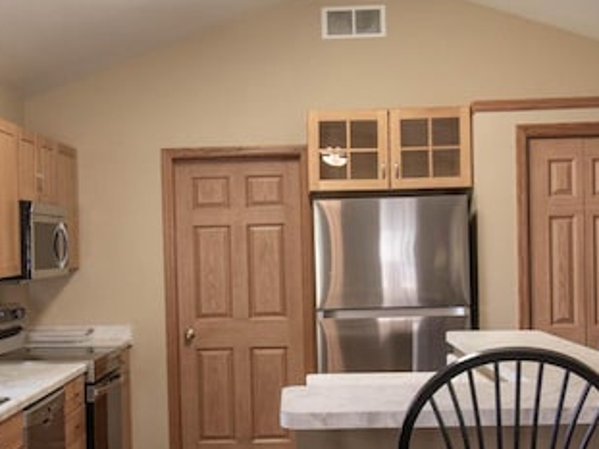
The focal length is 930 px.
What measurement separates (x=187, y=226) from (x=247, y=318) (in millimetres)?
665

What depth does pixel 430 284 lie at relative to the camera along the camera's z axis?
16.0 feet

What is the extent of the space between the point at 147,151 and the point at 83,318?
1077 millimetres

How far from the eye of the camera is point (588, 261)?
495 centimetres

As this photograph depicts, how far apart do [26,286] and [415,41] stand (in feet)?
8.93

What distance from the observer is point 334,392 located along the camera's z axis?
2.35 meters

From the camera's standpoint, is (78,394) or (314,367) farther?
(314,367)

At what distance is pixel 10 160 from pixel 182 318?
1715 mm

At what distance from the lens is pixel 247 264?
563cm

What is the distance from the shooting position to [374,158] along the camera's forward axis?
16.6ft

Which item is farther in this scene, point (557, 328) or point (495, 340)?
point (557, 328)

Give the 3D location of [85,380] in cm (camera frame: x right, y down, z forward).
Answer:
(-101, 74, 434)

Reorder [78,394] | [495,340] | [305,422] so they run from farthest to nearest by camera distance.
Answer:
[78,394] > [495,340] > [305,422]

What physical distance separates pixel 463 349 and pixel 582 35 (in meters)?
2.91

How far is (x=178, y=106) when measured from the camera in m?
5.59

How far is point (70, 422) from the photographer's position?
402 centimetres

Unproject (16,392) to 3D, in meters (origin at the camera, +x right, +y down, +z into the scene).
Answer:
(-1.07, 0.63, 3.45)

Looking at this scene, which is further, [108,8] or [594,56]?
[594,56]

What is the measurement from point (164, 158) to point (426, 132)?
158 cm

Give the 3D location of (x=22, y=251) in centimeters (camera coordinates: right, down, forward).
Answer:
(-132, 13, 437)

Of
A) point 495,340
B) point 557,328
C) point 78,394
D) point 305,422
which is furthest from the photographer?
point 557,328

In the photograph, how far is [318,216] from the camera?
16.2 feet

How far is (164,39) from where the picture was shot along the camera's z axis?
550 centimetres
